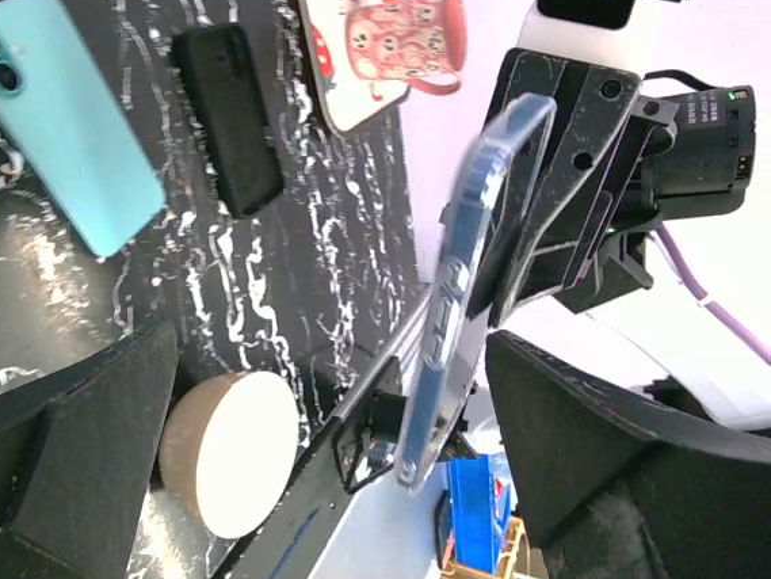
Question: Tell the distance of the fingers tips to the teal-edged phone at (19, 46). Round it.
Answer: 10 inches.

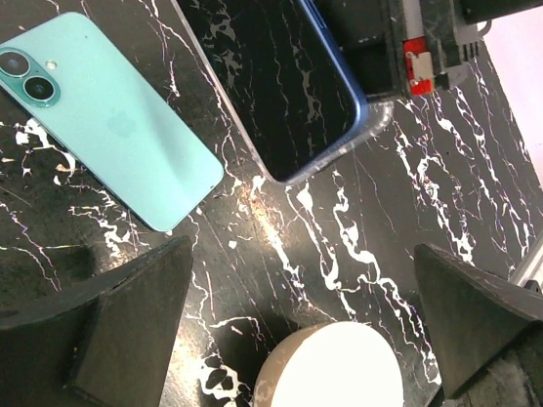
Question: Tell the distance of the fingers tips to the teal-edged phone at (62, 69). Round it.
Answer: 8 inches.

